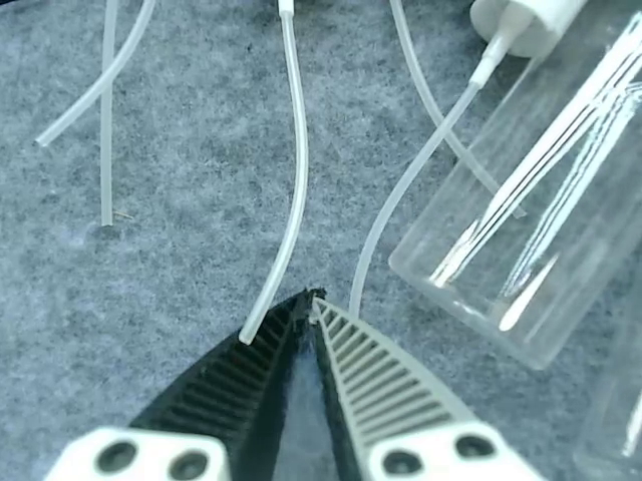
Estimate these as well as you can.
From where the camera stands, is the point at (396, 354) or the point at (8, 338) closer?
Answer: point at (396, 354)
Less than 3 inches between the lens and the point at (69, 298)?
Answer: No.
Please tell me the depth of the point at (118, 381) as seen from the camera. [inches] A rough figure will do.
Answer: 6
